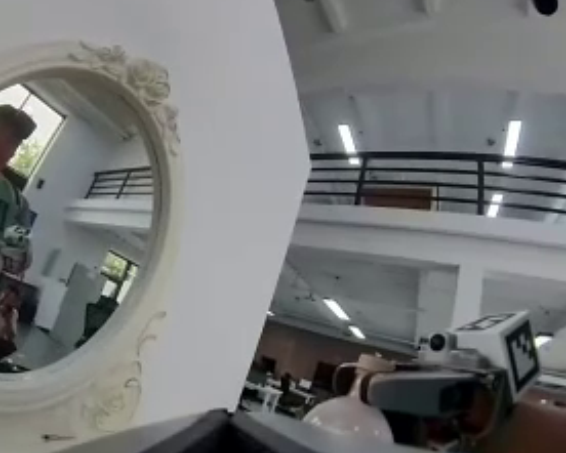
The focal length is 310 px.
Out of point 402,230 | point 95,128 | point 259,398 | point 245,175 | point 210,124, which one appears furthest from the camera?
point 259,398

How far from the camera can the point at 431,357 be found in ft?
0.960

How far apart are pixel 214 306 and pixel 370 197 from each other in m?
3.069

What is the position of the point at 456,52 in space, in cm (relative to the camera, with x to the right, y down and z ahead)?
(252.2, -247.6, 405.4)

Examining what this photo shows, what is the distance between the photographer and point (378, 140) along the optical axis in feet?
19.389

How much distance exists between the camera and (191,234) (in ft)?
2.419

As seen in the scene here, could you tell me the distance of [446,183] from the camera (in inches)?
136.22

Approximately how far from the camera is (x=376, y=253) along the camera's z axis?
3.054 metres

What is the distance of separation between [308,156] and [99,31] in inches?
43.49

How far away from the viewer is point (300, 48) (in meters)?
4.879

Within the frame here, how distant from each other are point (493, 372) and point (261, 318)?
1.008 meters

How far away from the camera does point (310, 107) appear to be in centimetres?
562.3

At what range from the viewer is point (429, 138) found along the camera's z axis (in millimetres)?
5479

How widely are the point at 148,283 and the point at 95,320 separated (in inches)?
5.51

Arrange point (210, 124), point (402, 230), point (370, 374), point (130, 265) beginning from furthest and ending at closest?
1. point (402, 230)
2. point (210, 124)
3. point (130, 265)
4. point (370, 374)

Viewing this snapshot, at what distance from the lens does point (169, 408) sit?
2.305 feet

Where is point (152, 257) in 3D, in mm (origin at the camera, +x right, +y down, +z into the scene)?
(-290, 67, 648)

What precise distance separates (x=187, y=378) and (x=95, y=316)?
35.8 centimetres

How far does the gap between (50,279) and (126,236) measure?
0.621 ft

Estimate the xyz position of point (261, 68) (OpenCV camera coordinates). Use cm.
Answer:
(-5.9, -54.3, 102.1)

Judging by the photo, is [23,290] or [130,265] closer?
[23,290]

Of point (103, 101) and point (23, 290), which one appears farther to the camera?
point (103, 101)

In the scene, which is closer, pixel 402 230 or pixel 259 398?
pixel 402 230
